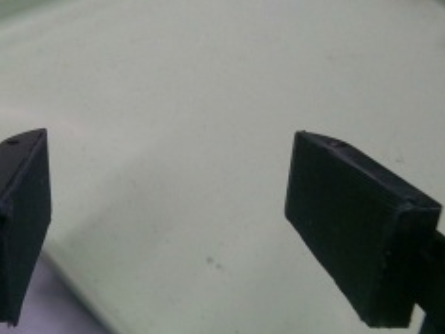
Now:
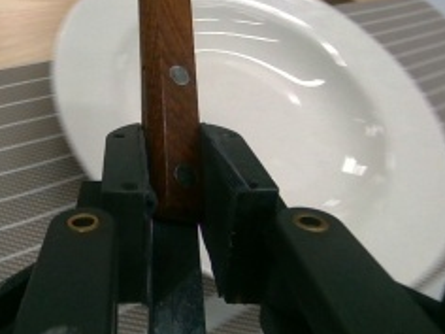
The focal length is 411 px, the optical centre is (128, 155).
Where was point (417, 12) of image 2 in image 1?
out of view
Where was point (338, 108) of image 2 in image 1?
out of view
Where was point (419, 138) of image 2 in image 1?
out of view
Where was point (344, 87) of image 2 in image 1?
out of view
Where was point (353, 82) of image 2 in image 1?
out of view
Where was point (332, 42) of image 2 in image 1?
out of view
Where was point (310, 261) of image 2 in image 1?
on the gripper
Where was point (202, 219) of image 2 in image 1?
on the gripper
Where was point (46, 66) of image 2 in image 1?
out of view
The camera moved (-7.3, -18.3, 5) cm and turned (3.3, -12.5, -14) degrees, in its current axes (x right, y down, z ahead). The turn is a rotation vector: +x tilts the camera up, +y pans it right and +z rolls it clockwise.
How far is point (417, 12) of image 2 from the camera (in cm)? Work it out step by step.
Same point in image 1: out of view, so can't triangulate
Depth: about 37.2 cm
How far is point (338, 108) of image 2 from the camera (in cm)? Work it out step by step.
Same point in image 1: out of view, so can't triangulate
Depth: about 24.7 cm
